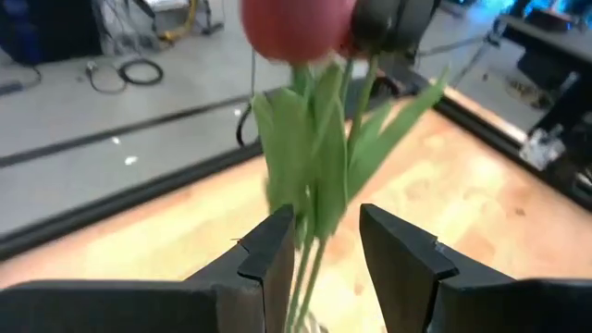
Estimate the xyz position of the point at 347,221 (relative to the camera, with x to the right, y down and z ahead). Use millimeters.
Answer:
(72, 77, 443)

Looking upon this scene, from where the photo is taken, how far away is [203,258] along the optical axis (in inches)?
13.96

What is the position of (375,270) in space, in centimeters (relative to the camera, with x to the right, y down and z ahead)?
(2.3, 3.0, 9.0)

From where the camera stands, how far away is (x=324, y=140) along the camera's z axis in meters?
0.12

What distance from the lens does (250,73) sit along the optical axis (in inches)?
92.57

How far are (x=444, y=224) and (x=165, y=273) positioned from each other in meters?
0.41

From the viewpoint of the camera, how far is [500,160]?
0.66m

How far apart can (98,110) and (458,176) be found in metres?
1.86

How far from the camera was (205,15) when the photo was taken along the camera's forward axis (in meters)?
2.68

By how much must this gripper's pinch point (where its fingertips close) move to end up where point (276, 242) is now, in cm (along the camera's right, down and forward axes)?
(-1.6, -0.1, -3.5)

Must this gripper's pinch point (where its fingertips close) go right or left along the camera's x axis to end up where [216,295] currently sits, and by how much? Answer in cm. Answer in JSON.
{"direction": "left", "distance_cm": 2.0}

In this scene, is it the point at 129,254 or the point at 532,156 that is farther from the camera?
the point at 532,156

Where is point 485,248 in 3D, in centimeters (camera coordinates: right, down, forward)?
(29.4, 12.4, 46.9)

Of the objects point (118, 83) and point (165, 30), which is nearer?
point (118, 83)

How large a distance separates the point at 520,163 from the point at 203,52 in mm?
2349

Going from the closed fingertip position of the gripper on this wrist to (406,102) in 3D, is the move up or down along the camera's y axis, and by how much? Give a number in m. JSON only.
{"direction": "up", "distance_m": 0.184}

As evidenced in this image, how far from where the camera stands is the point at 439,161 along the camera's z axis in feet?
1.98

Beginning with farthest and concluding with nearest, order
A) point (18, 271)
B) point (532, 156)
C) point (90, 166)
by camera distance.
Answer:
1. point (90, 166)
2. point (532, 156)
3. point (18, 271)

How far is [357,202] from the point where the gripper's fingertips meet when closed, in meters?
0.38

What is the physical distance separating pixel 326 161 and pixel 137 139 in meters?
1.74

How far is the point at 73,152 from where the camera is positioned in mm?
1460

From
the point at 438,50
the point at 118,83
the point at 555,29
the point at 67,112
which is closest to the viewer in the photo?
the point at 555,29

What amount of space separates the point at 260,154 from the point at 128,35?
7.893 feet

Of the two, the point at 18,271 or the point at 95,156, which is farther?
the point at 95,156

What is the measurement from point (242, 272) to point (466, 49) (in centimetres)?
465.7

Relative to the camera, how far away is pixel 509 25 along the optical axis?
1081 mm

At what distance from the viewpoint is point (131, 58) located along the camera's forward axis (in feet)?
6.95
